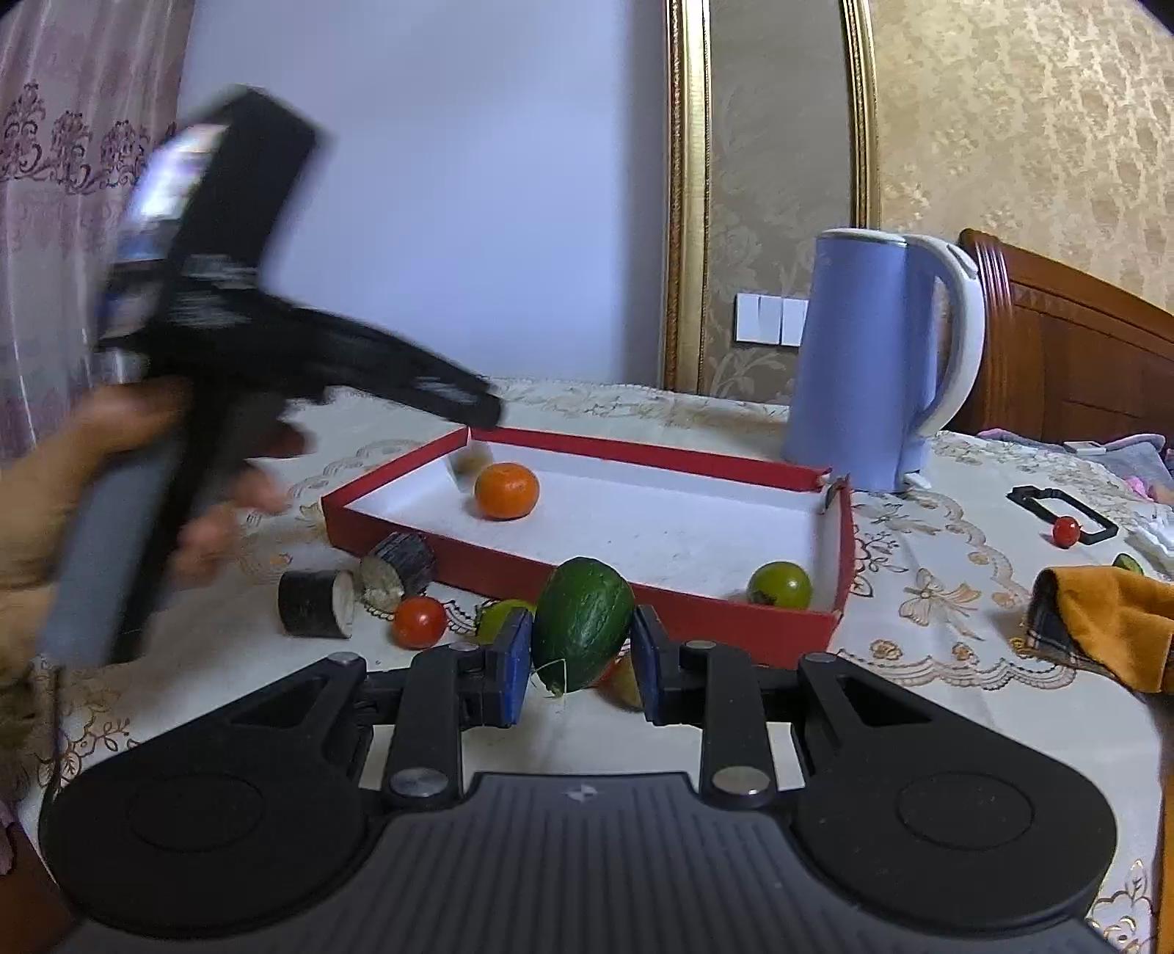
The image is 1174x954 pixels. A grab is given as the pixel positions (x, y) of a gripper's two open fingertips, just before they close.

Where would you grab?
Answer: [[249, 616], [389, 622]]

